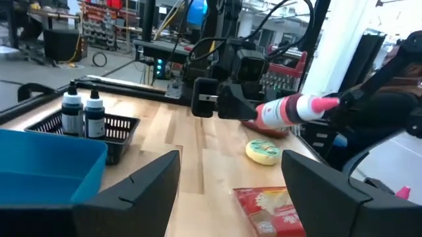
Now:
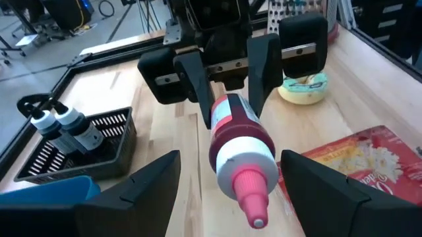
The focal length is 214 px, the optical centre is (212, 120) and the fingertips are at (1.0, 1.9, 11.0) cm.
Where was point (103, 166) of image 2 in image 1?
[111, 144]
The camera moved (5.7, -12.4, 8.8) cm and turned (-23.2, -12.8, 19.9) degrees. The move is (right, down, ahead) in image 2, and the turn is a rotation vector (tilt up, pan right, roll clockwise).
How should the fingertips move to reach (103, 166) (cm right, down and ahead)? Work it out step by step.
Same point in image 1: (111, 144)
Lens distortion: small
With the camera's turn undone = (111, 144) rotated by (23.2, 12.8, -19.9) degrees = (162, 82)
Disparity in y = 82 − 166 = -84 px
Pixels from centre = 82 − 120 = -38 px
Depth = (focal length × move down − pixels from centre × move ahead) ÷ disparity = (214 × (-12.4) − (-38) × 8.8) ÷ (-84) = (-2653.6 − (-334.4)) ÷ (-84) = -2319.2 ÷ (-84) = 27.6 cm
Right of the camera = (x − centre x) × depth ÷ focal length = (103 − 212) × 27.6 ÷ 214 = -14.1 cm
Down from the camera = (y − centre y) × depth ÷ focal length = (166 − 120) × 27.6 ÷ 214 = 5.9 cm
Offset = (right, down, depth) − fingertips = (-14.1, 5.9, 27.6) − (1.0, 1.9, 11.0) = (-15.1, 4.0, 16.6) cm
Between the fingers? no
